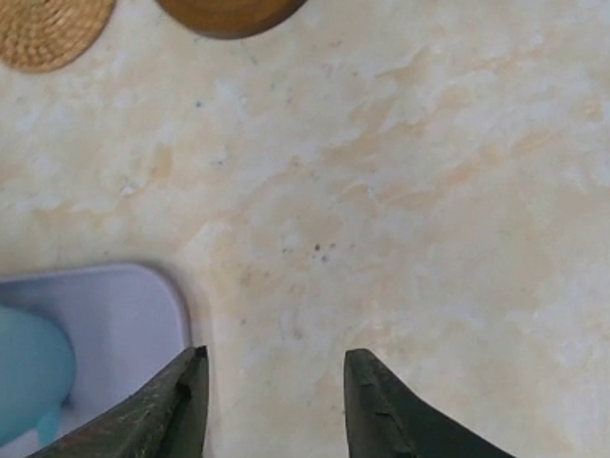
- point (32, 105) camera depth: 0.37 m
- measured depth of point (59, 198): 0.36 m
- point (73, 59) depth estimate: 0.36 m
